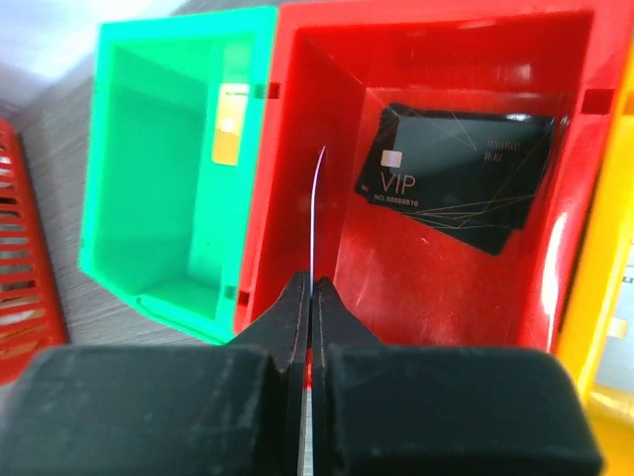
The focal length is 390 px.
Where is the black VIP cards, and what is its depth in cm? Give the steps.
Location: (451, 178)
Opposite edges: (378, 133), (535, 190)
Apparent size = √((535 - 378)² + (190 - 133)²) = 167 px
Real size ≈ 8.2 cm
Depth = focal length × real size / apparent size = 390 × 8.2 / 167 = 19.1 cm
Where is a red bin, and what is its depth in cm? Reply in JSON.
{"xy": [436, 298], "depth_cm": 20.1}
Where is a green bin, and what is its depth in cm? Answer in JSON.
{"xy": [149, 197], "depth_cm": 24.4}
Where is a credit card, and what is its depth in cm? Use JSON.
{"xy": [312, 228], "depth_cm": 18.3}
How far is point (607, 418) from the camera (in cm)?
15.9
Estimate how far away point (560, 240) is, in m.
0.11
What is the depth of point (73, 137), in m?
0.36
